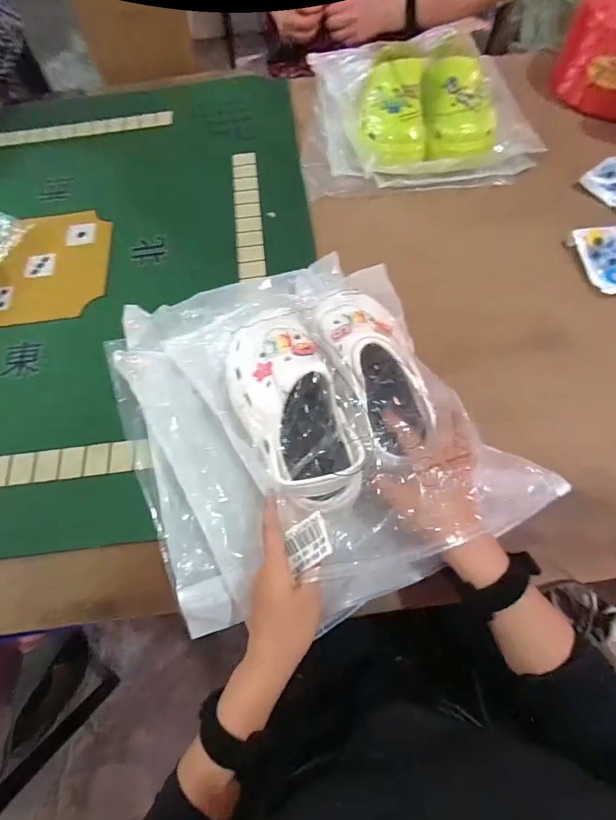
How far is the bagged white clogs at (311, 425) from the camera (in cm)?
44.4
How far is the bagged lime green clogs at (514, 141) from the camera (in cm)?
66.8
